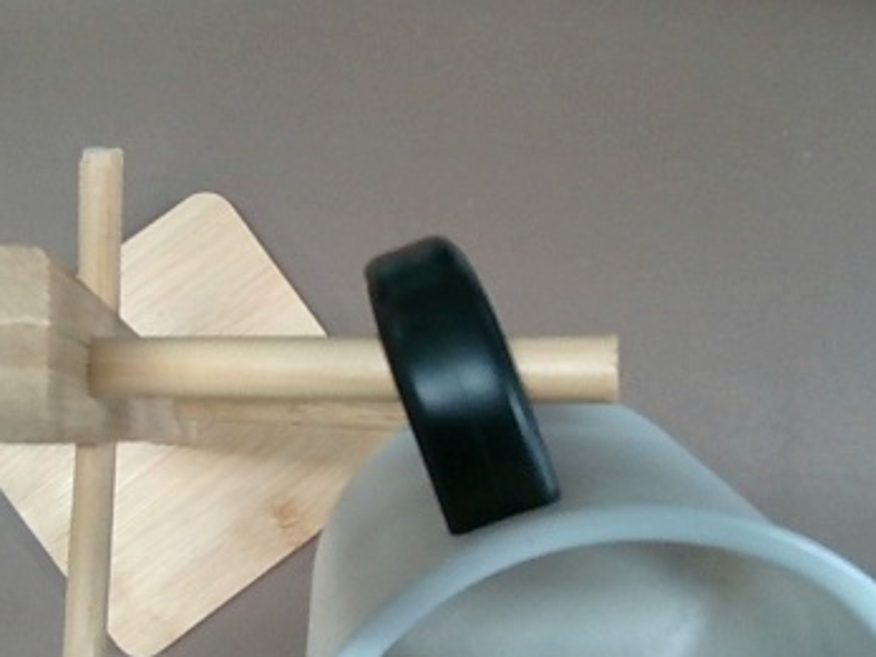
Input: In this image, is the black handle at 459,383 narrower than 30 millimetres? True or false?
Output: true
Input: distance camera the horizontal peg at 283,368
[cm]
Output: Estimated at 15.4 centimetres.
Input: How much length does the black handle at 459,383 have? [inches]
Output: Around 1.5 inches long.
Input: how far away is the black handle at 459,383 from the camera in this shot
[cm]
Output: I'd say 12.6 centimetres.
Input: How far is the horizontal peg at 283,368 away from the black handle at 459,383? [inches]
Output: Just about 1.5 inches.
